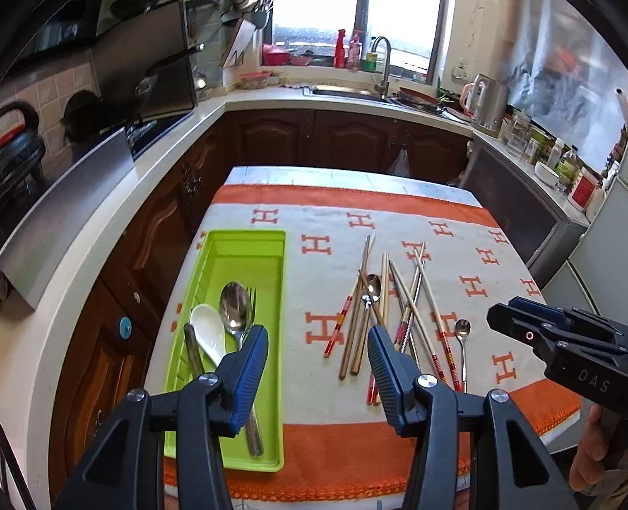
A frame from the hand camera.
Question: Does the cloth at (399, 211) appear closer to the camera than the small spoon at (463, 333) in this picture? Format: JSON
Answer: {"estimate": false}

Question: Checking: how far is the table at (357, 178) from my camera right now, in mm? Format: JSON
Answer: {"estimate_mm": 602}

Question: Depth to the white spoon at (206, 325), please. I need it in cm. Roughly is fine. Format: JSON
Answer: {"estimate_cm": 27}

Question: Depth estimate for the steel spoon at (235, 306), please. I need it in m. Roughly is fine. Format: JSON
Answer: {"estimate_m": 0.29}

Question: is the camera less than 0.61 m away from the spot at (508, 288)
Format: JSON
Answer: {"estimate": true}

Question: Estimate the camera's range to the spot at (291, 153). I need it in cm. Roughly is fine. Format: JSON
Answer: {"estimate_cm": 101}

